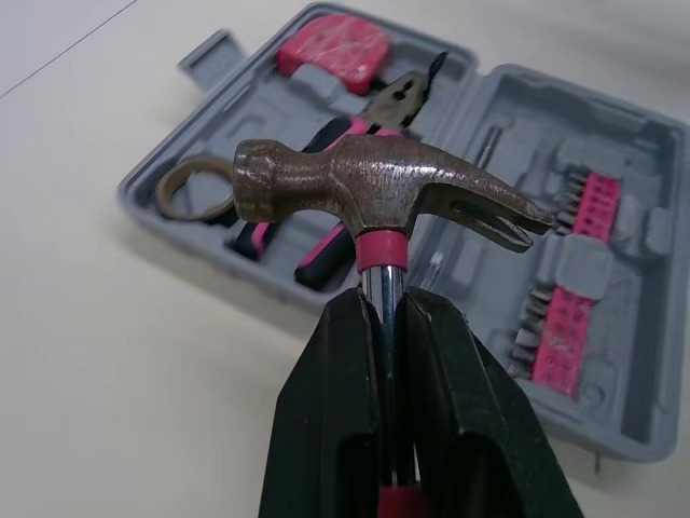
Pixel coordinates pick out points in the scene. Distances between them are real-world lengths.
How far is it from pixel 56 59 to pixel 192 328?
0.215 meters

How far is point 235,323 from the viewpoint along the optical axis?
17.9 cm

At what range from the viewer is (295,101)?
23.9cm

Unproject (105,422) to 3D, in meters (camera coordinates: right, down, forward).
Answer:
(-0.091, 0.062, 0.158)

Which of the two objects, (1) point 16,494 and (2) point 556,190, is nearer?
(1) point 16,494

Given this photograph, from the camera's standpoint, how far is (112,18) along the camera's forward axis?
0.955 ft

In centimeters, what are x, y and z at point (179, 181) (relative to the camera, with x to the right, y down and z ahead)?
(-8.0, -3.6, 20.1)

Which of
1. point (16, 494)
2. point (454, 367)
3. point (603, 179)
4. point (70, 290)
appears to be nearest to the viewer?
point (454, 367)

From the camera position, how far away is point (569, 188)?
0.714 feet

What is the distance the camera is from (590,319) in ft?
0.612

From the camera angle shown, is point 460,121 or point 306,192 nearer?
point 306,192

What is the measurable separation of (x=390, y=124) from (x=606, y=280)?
0.127m

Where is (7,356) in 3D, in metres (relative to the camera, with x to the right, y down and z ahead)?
(-0.136, 0.039, 0.167)

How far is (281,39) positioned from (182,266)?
0.517ft

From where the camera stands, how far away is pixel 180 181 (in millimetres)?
201

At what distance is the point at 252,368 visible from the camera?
0.558ft

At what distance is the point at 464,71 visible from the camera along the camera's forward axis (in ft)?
0.849

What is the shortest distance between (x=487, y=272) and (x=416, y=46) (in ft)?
0.519

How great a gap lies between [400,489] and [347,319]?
32 millimetres

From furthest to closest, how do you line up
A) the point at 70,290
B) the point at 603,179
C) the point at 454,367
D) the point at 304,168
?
the point at 603,179 → the point at 70,290 → the point at 304,168 → the point at 454,367

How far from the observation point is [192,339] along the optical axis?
174 millimetres

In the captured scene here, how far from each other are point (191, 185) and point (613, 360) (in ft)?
0.670

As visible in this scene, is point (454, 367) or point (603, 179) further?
point (603, 179)
